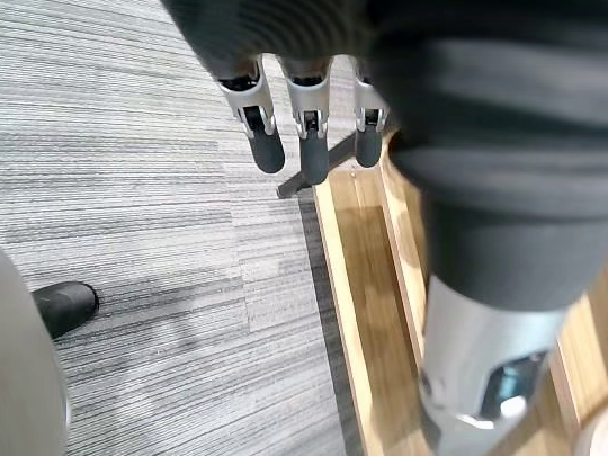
Along the camera's viewing axis, the point at column 167, row 266 is fifty-six centimetres out.
With the point at column 476, row 250 set to zero depth, the point at column 247, row 191 sits at fifty-nine centimetres.
The distance from the camera to the point at column 258, row 19 is six centimetres.
In this photo, of the point at column 463, row 314 and the point at column 180, row 118, the more distant one is the point at column 180, row 118.
The point at column 128, row 233 is at a depth of fifty-four centimetres.
A string stretched from the point at column 180, row 118 to the point at column 258, row 19 would measure sixty centimetres.
